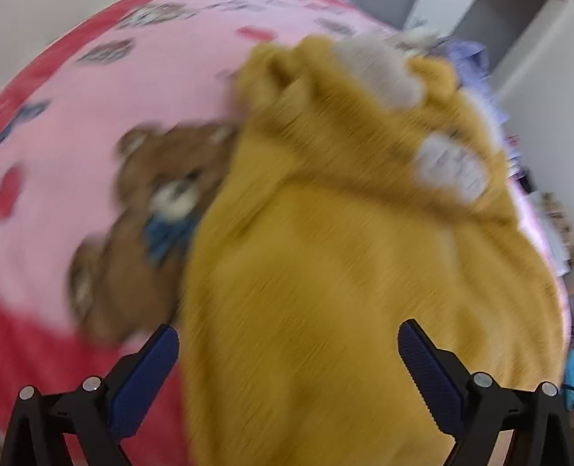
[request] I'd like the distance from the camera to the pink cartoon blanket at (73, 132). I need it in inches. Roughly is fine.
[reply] 9 in
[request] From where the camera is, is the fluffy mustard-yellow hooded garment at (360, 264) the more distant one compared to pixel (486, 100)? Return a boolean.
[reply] False
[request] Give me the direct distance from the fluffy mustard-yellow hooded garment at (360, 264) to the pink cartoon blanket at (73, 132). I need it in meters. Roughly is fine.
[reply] 0.33 m
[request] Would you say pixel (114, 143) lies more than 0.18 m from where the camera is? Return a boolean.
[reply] True
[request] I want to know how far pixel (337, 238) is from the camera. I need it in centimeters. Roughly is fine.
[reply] 20 cm
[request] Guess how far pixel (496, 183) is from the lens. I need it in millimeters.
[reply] 264 mm
